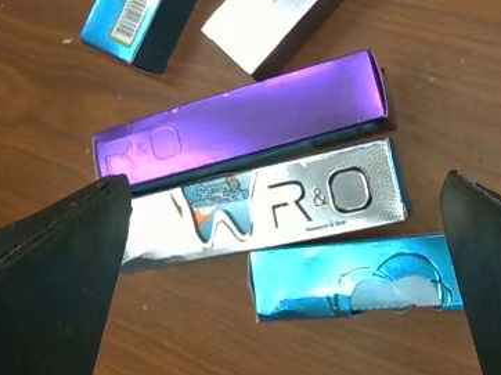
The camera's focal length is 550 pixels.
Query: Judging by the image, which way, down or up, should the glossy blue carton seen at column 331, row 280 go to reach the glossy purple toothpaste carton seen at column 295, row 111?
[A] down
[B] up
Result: [B]
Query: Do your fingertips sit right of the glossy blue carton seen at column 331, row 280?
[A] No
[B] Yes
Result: [A]
